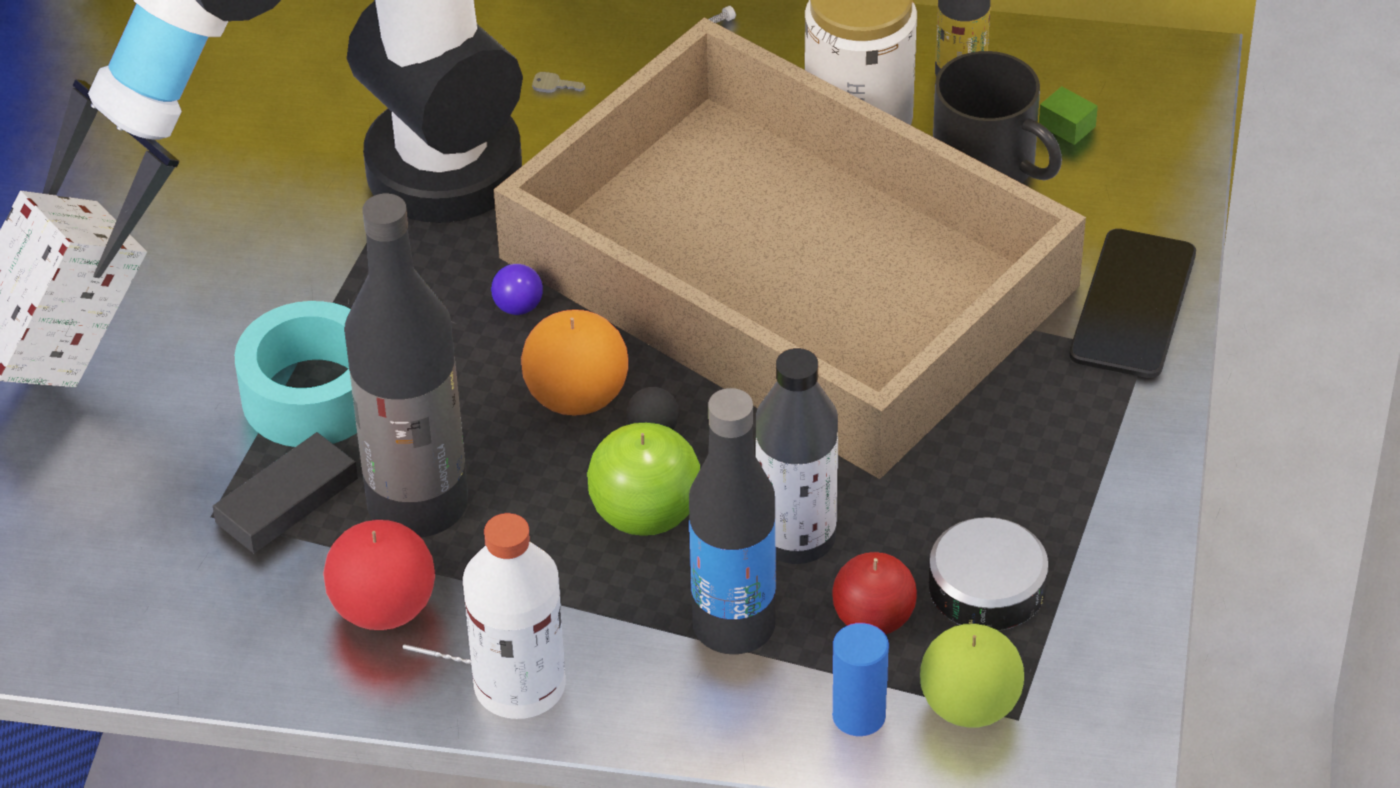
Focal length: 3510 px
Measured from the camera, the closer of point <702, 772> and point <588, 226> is point <702, 772>.
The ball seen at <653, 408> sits 2.6 metres from the camera.
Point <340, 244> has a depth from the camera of 2.8 metres.
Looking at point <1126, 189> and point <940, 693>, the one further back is point <1126, 189>.
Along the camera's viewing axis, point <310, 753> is 2.5 metres out.
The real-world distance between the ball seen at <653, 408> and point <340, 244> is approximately 0.3 metres.
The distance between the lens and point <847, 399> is 2.6 metres.
